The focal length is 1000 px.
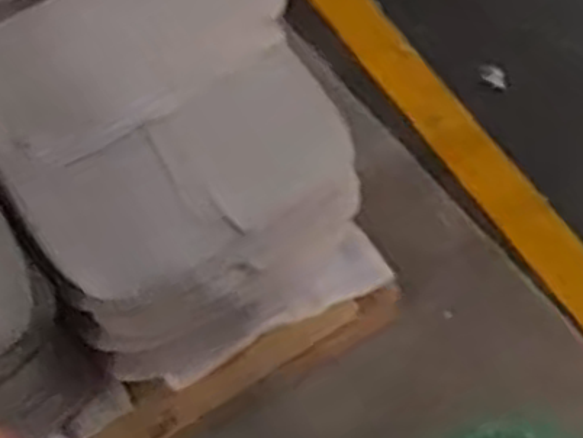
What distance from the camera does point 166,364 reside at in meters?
1.457

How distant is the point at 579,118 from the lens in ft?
6.744

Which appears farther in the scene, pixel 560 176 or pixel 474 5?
pixel 474 5

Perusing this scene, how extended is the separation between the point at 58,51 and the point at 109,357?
0.429 metres

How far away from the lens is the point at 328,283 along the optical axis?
1520 mm

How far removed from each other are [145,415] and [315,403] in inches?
12.46

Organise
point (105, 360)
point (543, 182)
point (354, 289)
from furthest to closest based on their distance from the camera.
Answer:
point (543, 182) → point (354, 289) → point (105, 360)

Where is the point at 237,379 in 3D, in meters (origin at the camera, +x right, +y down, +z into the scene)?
(-0.081, 0.240, 1.505)

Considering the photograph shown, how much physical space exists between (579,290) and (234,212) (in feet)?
2.794

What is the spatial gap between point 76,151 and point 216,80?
0.213m

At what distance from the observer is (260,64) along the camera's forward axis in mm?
1372

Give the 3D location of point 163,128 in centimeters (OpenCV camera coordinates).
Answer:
(-17.2, -12.2, 134.3)

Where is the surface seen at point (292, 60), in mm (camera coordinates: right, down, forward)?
(1, -218, 1375)

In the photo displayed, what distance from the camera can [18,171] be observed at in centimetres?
130.8

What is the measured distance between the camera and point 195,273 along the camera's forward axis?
127.9 centimetres

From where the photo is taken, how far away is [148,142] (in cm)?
133.2

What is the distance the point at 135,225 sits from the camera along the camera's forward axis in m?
1.292

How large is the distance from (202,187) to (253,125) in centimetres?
11.4

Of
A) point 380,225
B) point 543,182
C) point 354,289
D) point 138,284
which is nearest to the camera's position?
point 138,284

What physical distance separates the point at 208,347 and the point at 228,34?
45.3 cm

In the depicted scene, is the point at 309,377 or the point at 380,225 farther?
the point at 380,225

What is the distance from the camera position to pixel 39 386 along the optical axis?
1282mm

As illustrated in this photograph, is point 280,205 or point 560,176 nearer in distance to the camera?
point 280,205
